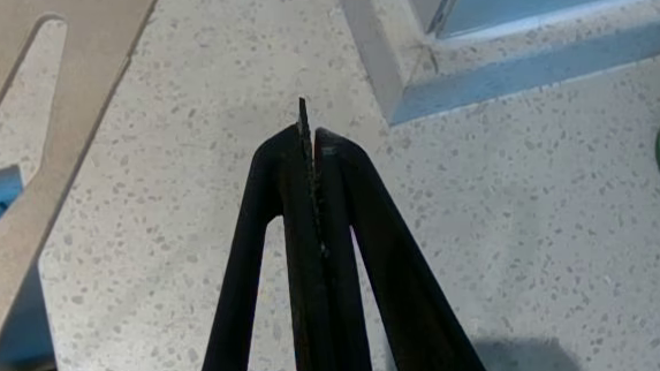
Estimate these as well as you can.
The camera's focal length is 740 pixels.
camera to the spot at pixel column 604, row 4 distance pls 0.374 m
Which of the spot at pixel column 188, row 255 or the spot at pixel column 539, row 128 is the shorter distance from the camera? the spot at pixel column 188, row 255
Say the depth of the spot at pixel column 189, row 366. 0.309 m
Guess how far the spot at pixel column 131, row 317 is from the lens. 0.313 m
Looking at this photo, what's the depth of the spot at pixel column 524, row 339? 0.340 m
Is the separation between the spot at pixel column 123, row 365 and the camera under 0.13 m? no
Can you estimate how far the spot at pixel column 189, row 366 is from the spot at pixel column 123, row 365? 0.028 m
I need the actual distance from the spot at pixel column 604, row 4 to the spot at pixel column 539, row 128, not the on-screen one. 0.067 m
